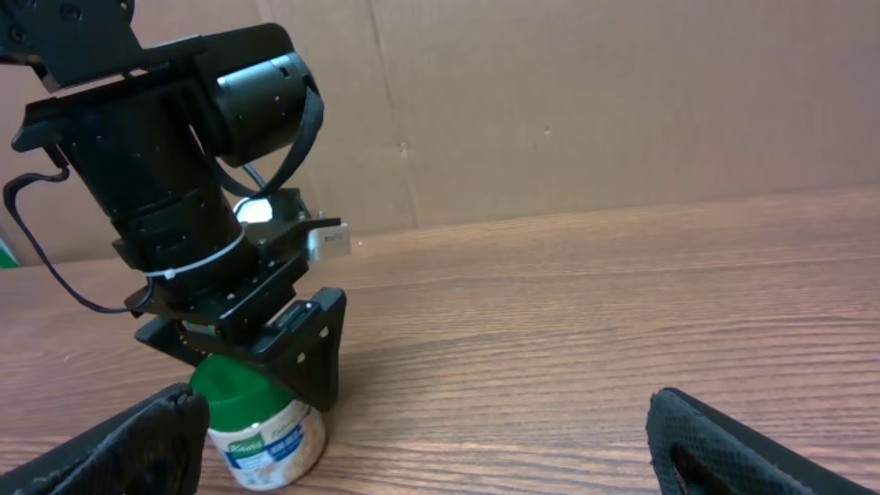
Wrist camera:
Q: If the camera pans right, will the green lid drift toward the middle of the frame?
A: No
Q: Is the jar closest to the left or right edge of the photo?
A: Left
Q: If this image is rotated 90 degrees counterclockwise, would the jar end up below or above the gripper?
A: Below
